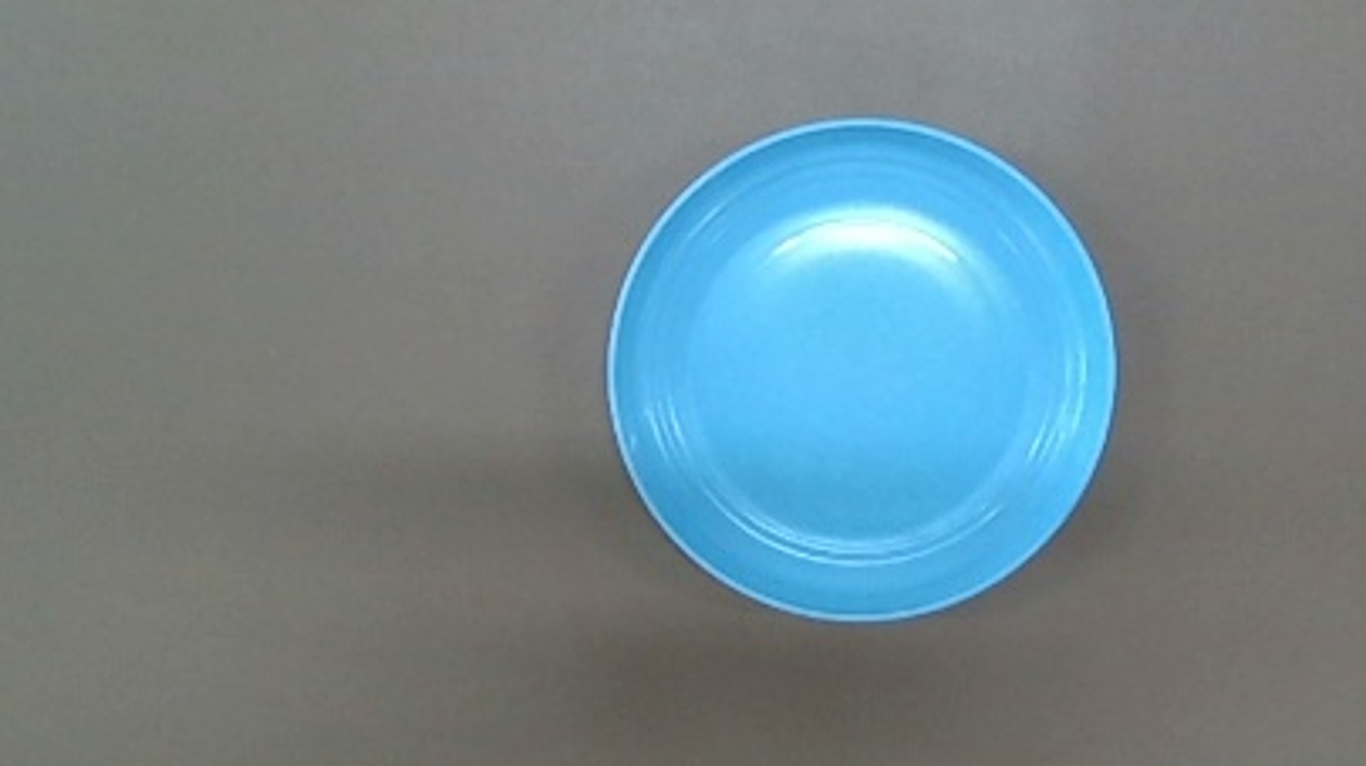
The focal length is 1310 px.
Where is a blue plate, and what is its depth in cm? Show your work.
Position in the image: (865, 345)
Opposite edges: (612, 371), (1114, 371)
Size in pixels = 1114 - 612 = 502 px
Real size: about 19.6 cm
Distance = focal length * real size / size in pixels = 1310 * 19.6 / 502 = 51.1 cm
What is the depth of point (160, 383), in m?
0.528
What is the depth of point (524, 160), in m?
0.518
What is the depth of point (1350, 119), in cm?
52.2
